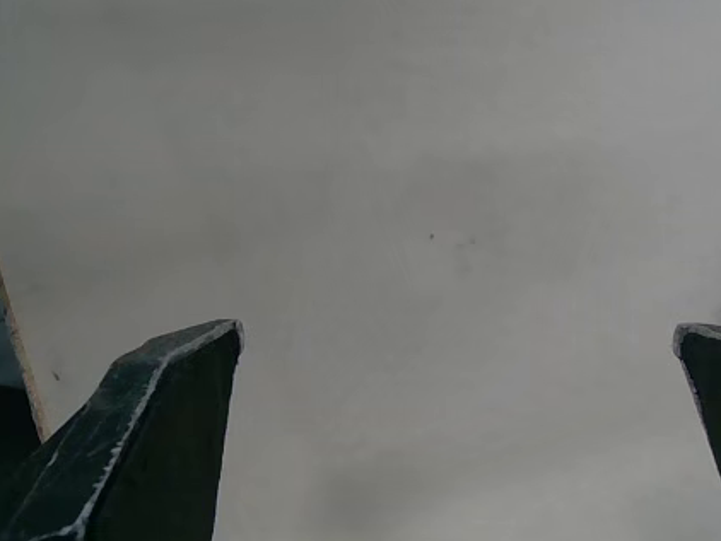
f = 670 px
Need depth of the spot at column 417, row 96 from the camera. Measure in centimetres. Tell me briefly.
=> It's about 21.0 centimetres away.
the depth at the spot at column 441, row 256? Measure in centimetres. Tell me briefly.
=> About 18.4 centimetres from the camera.
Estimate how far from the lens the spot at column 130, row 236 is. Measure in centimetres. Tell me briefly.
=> 17.7 centimetres.
